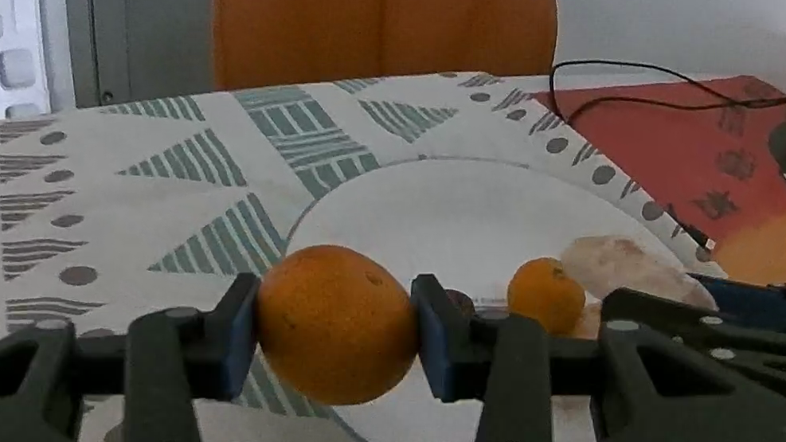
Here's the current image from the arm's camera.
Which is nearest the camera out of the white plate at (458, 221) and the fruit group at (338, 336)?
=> the fruit group
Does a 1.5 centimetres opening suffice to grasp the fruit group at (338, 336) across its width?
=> no
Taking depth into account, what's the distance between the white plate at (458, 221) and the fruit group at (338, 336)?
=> roughly 21.1 centimetres
